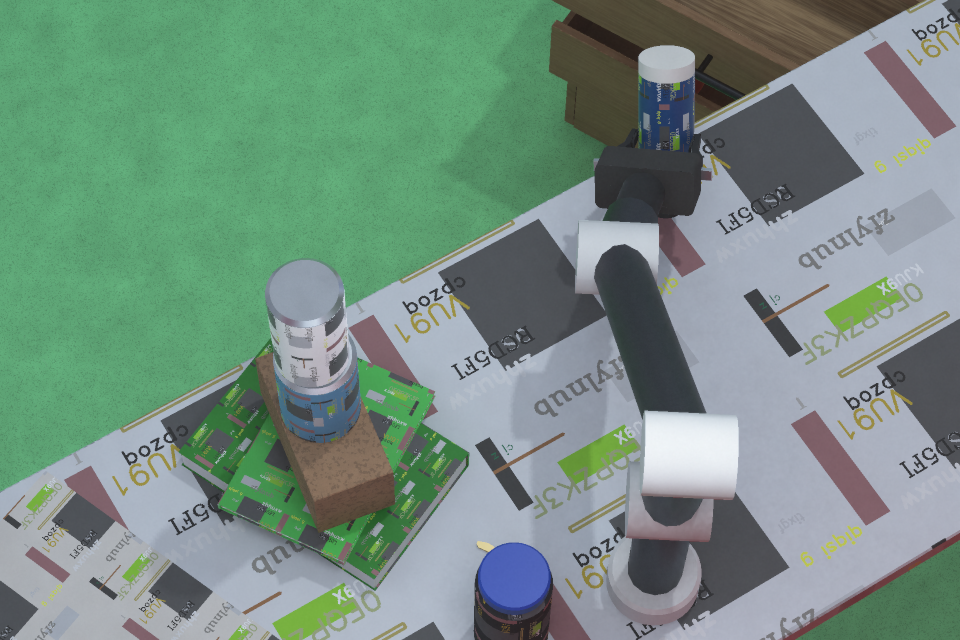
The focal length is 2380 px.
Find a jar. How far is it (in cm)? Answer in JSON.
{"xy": [513, 594], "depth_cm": 207.1}
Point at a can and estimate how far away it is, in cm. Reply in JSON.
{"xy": [308, 322], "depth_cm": 196.9}
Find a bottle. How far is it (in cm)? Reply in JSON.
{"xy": [666, 99], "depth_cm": 230.6}
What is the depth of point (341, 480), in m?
2.155
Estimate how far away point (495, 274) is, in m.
2.388
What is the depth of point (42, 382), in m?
3.253
